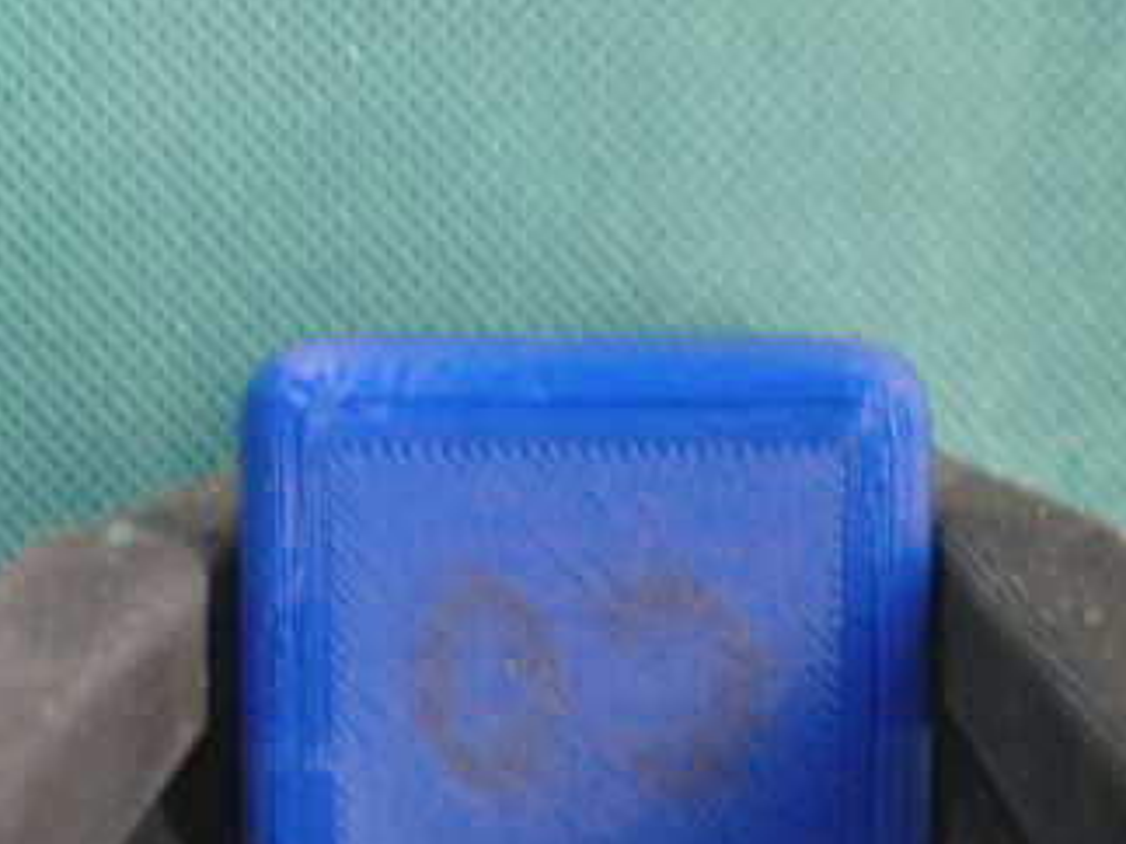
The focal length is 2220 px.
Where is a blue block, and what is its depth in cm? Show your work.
Pixel: (583, 664)
Edge pixels: (242, 666), (929, 666)
Apparent span = 929 - 242 = 687 px
Real span ≈ 4.0 cm
Depth = focal length · real span / apparent span = 2220 · 4.0 / 687 = 12.9 cm
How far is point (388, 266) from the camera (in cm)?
17.2
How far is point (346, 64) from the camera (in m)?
0.171
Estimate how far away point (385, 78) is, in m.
0.171
